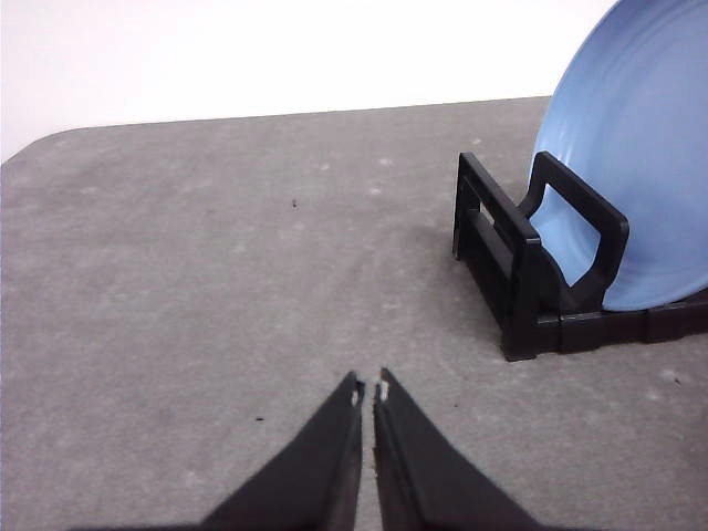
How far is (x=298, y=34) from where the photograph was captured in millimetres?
651

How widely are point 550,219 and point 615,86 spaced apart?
0.10m

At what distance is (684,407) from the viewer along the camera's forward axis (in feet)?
0.83

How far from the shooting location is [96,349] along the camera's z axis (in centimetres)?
31.1

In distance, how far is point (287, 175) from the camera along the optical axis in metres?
0.53

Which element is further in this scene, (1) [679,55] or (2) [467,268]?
(2) [467,268]

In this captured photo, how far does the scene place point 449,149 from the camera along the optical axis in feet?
1.84

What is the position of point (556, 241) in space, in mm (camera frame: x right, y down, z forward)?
(126, -15, 335)

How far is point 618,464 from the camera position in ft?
0.75

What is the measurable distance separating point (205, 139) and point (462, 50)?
1.176ft

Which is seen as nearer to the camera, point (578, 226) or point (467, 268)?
point (578, 226)

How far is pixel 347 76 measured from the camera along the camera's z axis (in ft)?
2.24

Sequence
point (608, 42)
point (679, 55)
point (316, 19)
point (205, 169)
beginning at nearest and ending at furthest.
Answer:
1. point (679, 55)
2. point (608, 42)
3. point (205, 169)
4. point (316, 19)

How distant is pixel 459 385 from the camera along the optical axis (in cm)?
27.2

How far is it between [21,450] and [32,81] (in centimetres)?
58.6

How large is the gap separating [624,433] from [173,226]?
373mm

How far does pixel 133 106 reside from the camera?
26.85 inches

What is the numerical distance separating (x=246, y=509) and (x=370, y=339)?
237mm

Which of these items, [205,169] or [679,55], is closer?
[679,55]

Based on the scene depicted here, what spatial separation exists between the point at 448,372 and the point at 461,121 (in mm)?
440

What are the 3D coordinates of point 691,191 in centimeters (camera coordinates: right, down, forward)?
(17.3, -3.9, 27.0)

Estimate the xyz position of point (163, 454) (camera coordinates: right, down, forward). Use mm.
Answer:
(-99, 92, 244)

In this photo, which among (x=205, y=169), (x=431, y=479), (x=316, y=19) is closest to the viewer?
(x=431, y=479)
